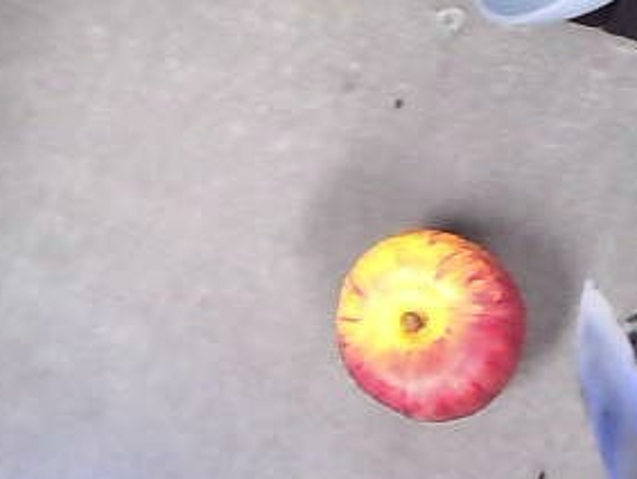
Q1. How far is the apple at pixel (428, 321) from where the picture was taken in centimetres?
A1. about 38 cm

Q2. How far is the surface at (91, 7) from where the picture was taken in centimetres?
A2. about 49 cm

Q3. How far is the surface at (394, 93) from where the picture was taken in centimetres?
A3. about 46 cm

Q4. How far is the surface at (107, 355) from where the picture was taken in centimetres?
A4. about 46 cm

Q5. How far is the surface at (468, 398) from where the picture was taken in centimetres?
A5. about 38 cm

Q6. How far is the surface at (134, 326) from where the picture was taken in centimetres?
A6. about 46 cm

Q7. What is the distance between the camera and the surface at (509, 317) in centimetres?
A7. about 38 cm

